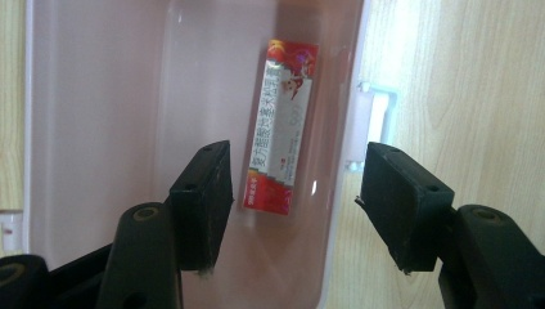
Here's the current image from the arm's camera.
the red-and-white toothpaste carton breadth:
3.9 centimetres
est. length of the red-and-white toothpaste carton:
13.8 centimetres
the red-and-white toothpaste carton camera distance:
22.8 centimetres
